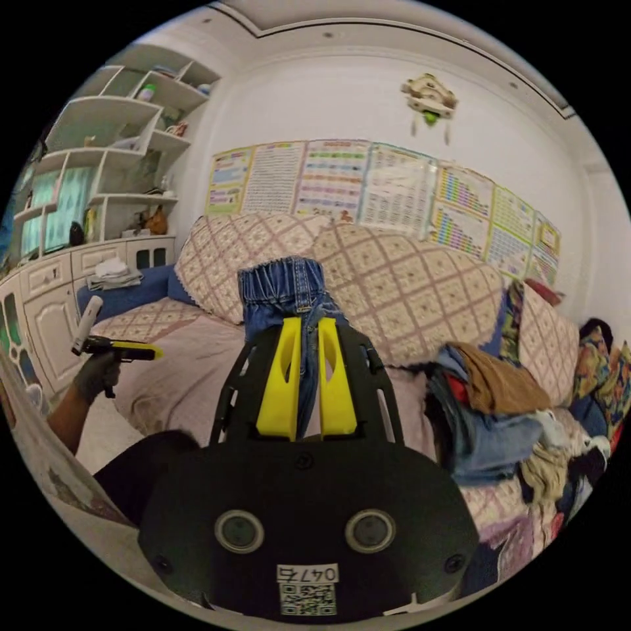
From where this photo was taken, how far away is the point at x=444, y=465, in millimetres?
around 351 millimetres

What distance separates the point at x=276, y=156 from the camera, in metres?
around 1.062 metres

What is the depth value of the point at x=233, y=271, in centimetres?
around 91.5 centimetres

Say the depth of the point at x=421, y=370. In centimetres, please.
around 74.4 centimetres

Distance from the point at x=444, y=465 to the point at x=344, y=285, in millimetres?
around 788 millimetres

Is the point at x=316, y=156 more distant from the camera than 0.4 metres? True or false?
true

